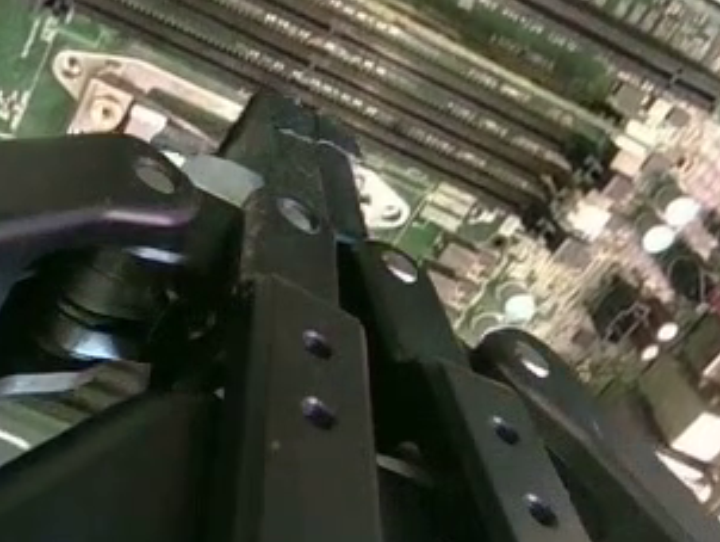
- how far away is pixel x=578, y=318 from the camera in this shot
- 28.8 cm
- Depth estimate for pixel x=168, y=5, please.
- 22.3 cm
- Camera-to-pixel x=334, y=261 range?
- 11.6 cm
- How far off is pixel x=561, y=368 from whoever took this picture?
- 12.5 cm
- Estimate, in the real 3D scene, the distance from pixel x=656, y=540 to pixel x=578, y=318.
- 18.9 cm
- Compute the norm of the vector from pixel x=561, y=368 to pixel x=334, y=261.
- 3.2 cm
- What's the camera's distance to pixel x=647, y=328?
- 28.3 cm
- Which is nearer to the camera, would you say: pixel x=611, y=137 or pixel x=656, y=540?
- pixel x=656, y=540
